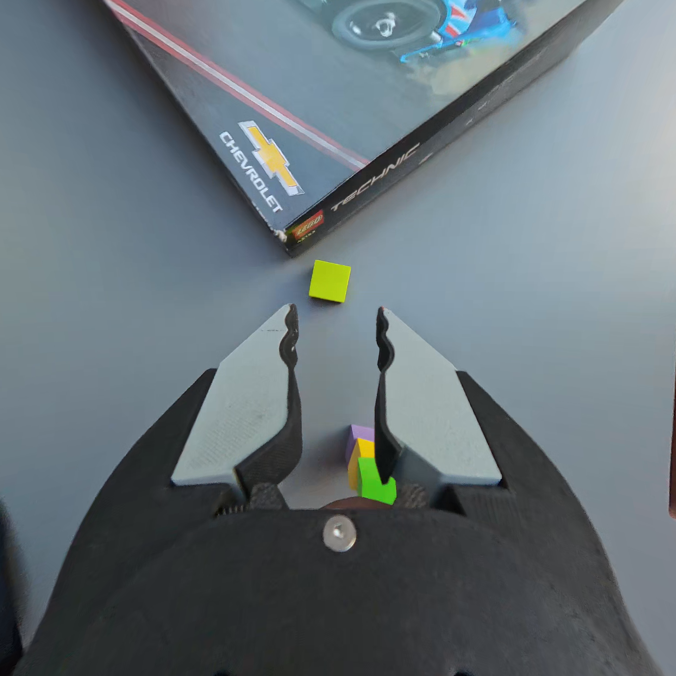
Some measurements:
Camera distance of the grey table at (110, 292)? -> 218 mm
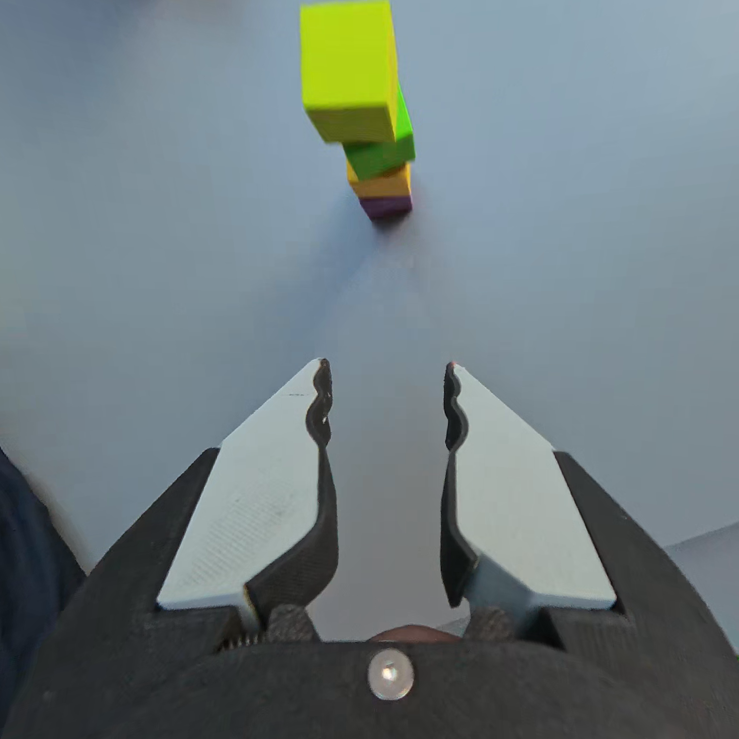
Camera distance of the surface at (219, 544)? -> 69 mm
